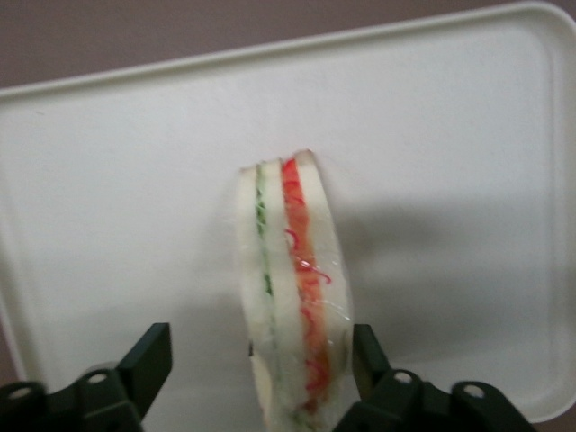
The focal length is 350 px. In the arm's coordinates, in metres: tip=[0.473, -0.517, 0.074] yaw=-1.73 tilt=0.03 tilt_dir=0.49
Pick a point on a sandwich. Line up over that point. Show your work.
Sandwich: at (292, 296)
Going straight down, the gripper lands at: (264, 332)
Error right in the picture ≈ 0.013 m
Error up in the picture ≈ 0.020 m
Picture right, in the arm's axes = (cos(yaw), sin(yaw)) = (cos(-1.73), sin(-1.73)) = (-0.159, -0.987)
Picture up, in the arm's axes = (-sin(yaw), cos(yaw)) = (0.987, -0.159)
Move = error right × picture right + error up × picture up = 0.013 × (-0.159, -0.987) + 0.020 × (0.987, -0.159) = (0.018, -0.016) m
New position = tip + move = (0.473, -0.517) + (0.018, -0.016) = (0.491, -0.533) m
Length of the move = √(0.018² + (-0.016)²) = 0.024 m
Already lined up (within 0.02 m)? 0.024 ≥ 0.02, so no
